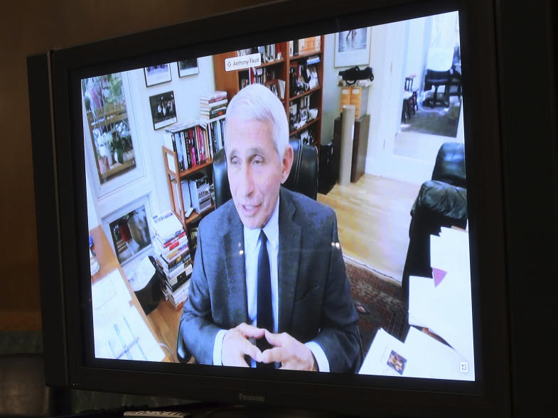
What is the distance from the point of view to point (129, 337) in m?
1.94

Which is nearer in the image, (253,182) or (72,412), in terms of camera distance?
(253,182)

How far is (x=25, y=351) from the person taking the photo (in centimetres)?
283

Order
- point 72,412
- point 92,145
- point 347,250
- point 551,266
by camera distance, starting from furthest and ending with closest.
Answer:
point 72,412 → point 92,145 → point 347,250 → point 551,266

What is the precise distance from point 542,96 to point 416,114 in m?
0.29

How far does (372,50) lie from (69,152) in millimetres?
1059

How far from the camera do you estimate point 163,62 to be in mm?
1872

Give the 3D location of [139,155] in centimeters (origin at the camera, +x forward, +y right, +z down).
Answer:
(190, -44, -17)

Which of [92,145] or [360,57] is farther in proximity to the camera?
[92,145]

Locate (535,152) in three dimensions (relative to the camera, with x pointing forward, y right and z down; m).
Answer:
(1.37, 0.57, -0.13)

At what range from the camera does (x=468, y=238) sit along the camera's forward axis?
4.78 ft

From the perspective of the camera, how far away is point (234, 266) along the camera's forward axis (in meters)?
1.77

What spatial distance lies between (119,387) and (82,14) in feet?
5.57

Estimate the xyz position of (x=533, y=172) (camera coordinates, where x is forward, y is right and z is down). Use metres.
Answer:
(1.38, 0.57, -0.08)

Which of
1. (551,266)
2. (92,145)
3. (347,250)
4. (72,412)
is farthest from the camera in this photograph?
(72,412)

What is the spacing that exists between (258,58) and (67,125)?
28.7 inches

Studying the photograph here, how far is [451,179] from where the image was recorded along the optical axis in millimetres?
1478

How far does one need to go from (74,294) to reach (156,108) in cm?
68

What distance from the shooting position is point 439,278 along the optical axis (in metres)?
1.49

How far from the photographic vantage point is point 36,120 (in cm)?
208

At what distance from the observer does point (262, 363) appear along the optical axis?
67.8 inches

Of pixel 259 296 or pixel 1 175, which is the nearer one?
pixel 259 296

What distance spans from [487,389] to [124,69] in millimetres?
1401
